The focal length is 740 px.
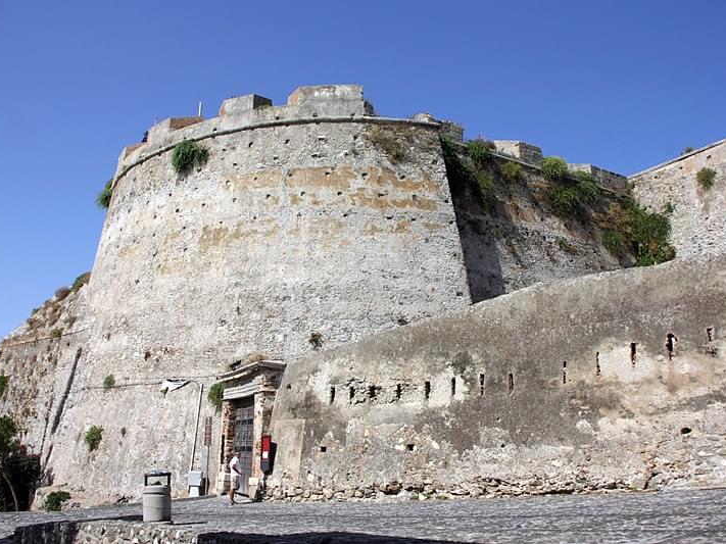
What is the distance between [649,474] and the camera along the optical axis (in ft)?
27.1

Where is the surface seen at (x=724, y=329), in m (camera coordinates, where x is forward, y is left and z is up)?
(8.08, -3.97, -0.63)

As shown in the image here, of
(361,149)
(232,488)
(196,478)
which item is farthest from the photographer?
(361,149)

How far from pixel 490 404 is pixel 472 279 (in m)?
7.84

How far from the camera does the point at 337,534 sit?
5.98 meters

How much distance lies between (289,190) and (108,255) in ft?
21.5

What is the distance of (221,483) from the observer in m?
14.9

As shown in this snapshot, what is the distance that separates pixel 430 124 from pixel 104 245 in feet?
33.3

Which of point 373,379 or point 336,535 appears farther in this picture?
point 373,379

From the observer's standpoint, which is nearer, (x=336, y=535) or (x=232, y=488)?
(x=336, y=535)

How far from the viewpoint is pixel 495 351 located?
33.4 feet

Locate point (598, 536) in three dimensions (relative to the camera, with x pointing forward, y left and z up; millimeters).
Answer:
(5086, -1623, -1819)

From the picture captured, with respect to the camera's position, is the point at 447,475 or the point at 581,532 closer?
the point at 581,532

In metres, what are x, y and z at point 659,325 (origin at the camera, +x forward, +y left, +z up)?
(8.57, -3.44, -0.62)

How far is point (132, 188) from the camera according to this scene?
68.6ft

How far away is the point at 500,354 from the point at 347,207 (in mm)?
7962

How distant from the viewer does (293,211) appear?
686 inches

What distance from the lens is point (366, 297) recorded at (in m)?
16.5

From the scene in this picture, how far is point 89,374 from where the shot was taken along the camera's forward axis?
2003 centimetres

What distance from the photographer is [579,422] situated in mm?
8989

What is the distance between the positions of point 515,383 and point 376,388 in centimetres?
264

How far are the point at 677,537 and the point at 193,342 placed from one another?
13909 millimetres

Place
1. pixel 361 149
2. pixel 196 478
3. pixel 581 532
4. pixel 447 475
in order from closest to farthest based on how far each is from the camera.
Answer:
pixel 581 532 → pixel 447 475 → pixel 196 478 → pixel 361 149
